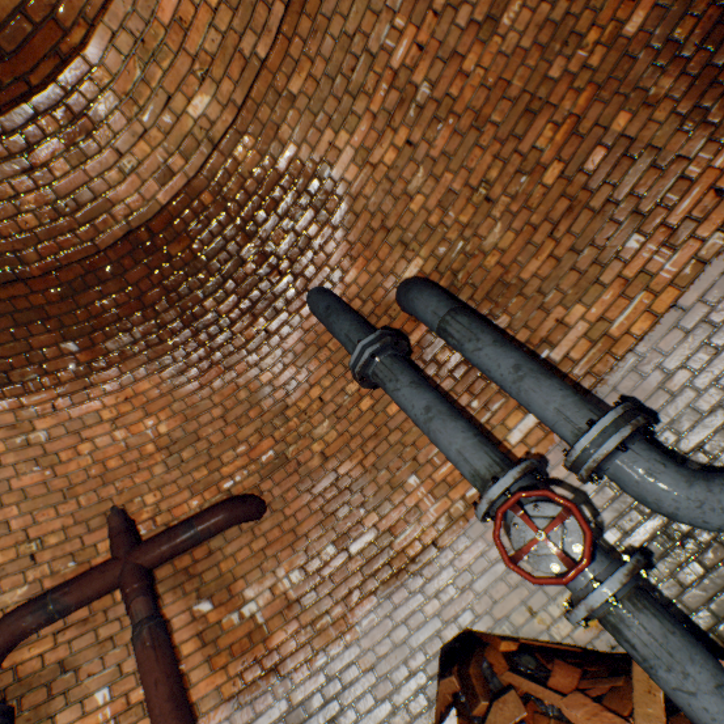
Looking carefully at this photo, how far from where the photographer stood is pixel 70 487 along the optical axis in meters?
3.06

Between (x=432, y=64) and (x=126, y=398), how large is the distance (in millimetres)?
3409

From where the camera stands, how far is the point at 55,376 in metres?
3.03

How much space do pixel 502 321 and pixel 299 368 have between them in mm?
1709

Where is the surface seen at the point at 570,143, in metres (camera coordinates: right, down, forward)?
(1.46, -1.53, 3.07)

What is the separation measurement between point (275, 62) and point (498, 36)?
1547mm

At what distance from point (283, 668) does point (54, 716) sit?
141cm

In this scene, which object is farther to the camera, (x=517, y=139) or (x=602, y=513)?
(x=517, y=139)

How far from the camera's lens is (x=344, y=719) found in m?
2.60

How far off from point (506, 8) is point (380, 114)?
102cm

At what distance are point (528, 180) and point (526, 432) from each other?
1860 millimetres

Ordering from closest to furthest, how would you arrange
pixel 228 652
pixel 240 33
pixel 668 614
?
pixel 668 614, pixel 240 33, pixel 228 652

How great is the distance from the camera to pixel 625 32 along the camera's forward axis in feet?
9.36

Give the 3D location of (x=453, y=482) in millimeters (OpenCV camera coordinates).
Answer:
(692, 924, 3199)

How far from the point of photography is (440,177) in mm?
3354

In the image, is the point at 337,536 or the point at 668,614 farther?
the point at 337,536

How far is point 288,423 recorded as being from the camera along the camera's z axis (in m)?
3.61

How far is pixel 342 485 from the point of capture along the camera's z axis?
3444 mm

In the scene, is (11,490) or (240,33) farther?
(11,490)

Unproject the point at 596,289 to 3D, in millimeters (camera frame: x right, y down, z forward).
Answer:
(1622, -494, 3010)

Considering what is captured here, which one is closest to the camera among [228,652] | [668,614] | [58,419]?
[668,614]

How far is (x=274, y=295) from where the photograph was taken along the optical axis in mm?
3535

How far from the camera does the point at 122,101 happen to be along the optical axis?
245cm
